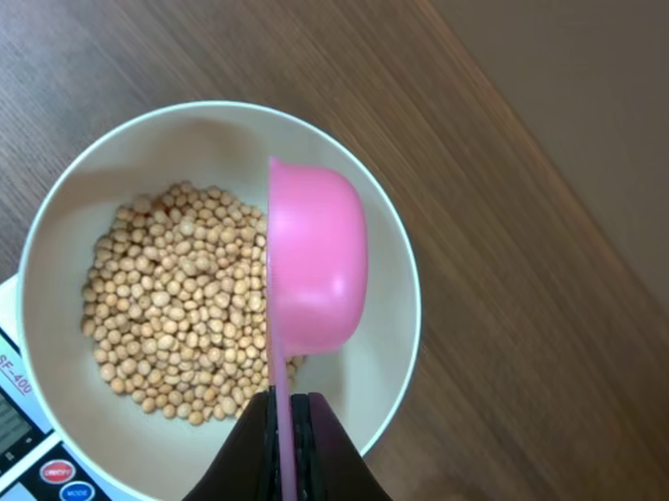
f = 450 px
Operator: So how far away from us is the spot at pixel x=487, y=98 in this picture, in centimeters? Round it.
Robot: 42
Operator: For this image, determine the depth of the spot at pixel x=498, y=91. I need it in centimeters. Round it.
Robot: 43
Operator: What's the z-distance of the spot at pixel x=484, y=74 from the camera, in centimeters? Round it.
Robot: 43
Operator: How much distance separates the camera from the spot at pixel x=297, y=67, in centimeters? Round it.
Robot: 34
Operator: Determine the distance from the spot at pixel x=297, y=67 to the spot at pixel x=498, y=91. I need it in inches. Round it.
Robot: 8
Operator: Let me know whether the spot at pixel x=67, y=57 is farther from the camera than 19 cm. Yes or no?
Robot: Yes
